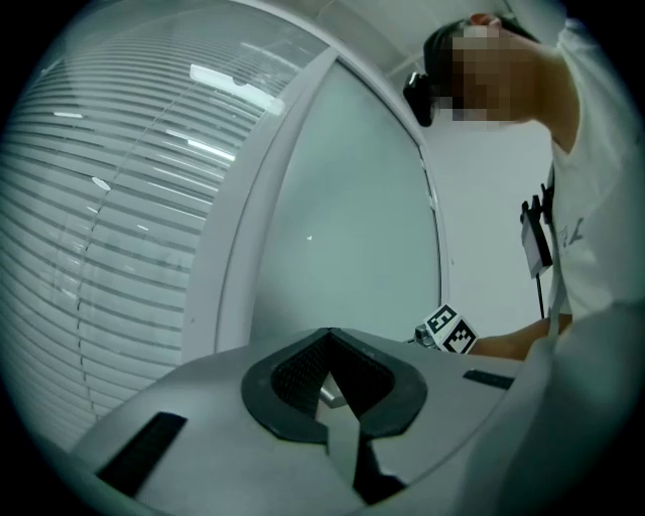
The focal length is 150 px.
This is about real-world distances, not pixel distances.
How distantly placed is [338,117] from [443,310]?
57.9 cm

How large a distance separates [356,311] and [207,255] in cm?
28.8

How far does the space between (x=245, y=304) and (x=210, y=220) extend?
0.342 ft

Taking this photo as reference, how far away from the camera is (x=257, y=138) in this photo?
0.186 meters

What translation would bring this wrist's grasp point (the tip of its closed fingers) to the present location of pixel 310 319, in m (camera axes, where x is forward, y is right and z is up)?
(0.137, -0.031, -0.054)

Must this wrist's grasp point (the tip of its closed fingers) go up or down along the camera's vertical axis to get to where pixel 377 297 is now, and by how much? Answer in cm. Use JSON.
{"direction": "down", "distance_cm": 4.9}

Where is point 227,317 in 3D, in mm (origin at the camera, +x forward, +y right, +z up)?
(140, -104, -65)

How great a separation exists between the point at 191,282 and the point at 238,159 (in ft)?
0.548

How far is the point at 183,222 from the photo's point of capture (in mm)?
132

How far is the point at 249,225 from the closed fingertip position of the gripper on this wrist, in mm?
144

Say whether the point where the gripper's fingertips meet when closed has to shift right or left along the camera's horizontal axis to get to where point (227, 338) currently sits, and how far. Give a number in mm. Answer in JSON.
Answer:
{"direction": "left", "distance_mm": 113}

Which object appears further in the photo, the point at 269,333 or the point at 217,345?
the point at 269,333

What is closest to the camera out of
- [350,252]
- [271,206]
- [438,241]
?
[271,206]

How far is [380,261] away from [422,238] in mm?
381

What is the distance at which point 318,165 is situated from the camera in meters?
0.298

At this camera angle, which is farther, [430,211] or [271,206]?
[430,211]

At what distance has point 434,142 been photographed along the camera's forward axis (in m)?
1.045

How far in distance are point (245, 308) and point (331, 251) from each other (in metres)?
0.184

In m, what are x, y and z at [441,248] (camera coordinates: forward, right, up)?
(0.725, 0.656, 0.049)

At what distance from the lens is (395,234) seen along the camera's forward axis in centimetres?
45.6

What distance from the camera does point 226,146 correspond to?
0.531 feet

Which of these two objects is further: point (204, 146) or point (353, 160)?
point (353, 160)

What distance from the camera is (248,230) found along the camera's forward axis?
0.165 metres

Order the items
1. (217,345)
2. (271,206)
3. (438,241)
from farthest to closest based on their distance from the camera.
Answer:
(438,241) > (271,206) > (217,345)

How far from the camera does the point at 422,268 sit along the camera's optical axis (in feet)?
1.874

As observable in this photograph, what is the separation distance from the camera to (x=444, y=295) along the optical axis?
0.663 meters

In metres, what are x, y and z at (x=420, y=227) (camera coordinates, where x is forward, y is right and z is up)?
(0.613, 0.435, 0.136)
